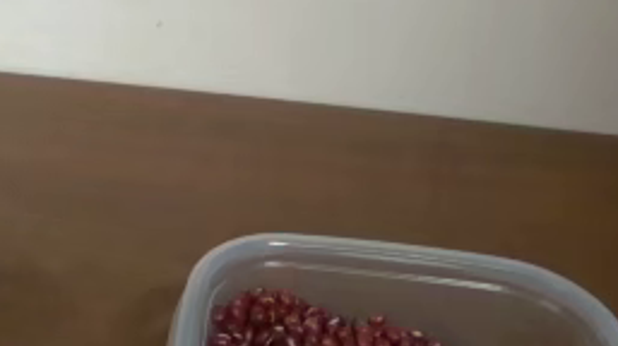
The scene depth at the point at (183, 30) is 60.0 centimeters.
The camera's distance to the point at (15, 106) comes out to 55.7 centimeters.
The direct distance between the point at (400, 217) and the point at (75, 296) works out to 21.0 centimeters.
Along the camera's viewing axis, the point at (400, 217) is 49.6 centimeters out.
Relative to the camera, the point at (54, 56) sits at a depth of 60.7 centimeters.
